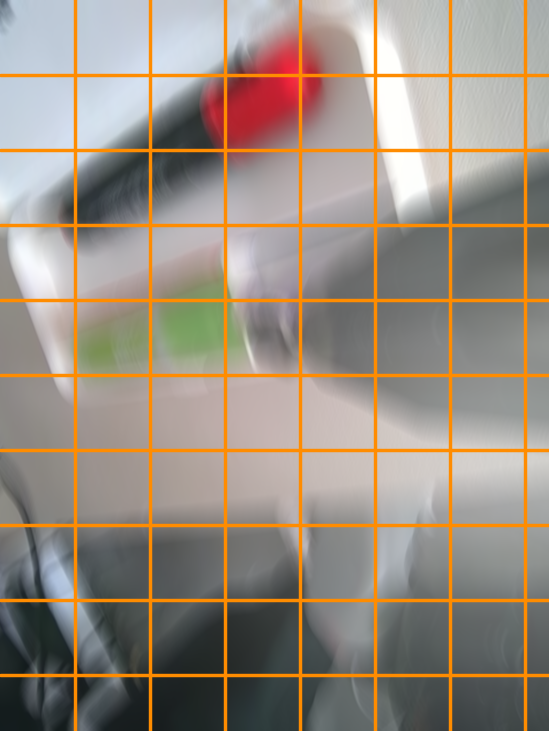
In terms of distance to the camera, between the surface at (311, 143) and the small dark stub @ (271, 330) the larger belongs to the surface at (311, 143).
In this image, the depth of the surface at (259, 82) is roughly 12 centimetres.
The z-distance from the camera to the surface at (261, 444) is 21 centimetres.
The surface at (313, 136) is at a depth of 14 centimetres.
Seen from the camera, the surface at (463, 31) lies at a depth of 11 centimetres.
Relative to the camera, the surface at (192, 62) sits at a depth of 13 centimetres.
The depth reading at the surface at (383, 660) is 34 centimetres.
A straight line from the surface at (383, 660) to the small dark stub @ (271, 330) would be 33 centimetres long.
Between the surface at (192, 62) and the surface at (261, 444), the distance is 15 centimetres.
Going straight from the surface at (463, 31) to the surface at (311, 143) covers 5 centimetres.
